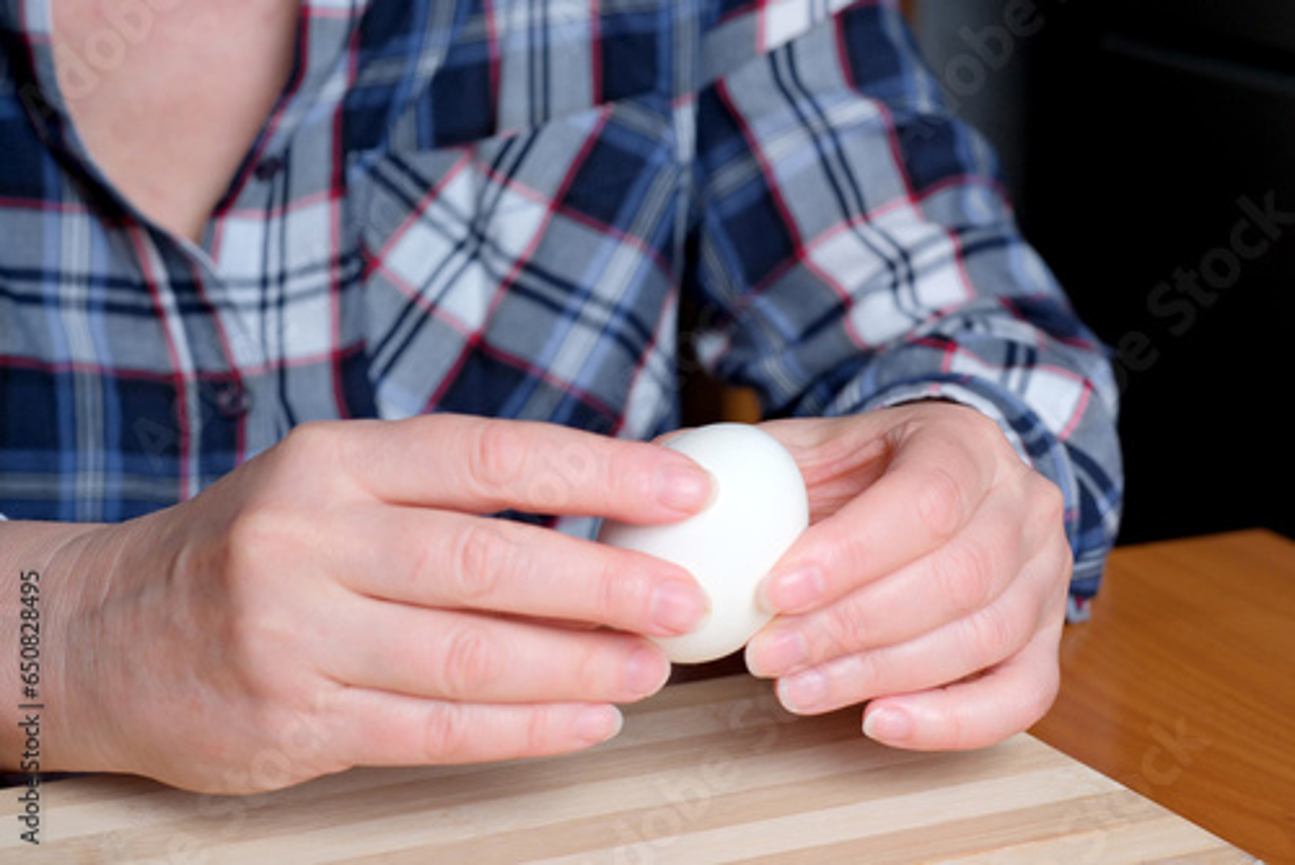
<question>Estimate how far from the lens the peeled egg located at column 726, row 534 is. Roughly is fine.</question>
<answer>approximately 42 cm</answer>
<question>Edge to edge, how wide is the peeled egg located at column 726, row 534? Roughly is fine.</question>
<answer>approximately 5 cm</answer>
